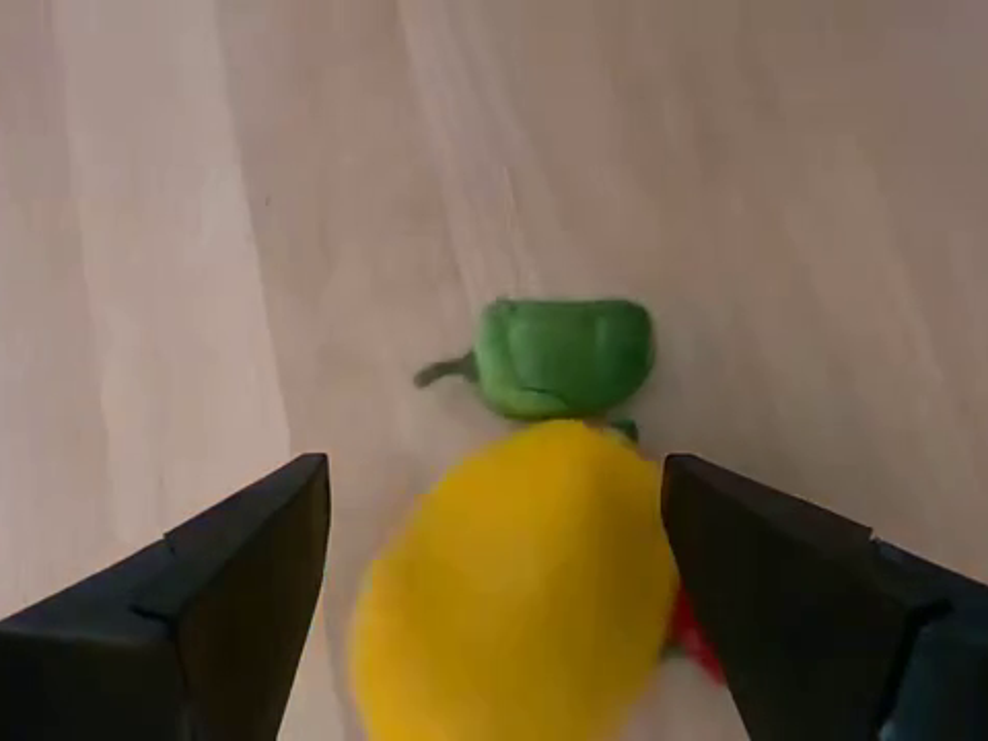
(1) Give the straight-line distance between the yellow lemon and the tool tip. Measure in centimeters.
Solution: 2.0 centimeters
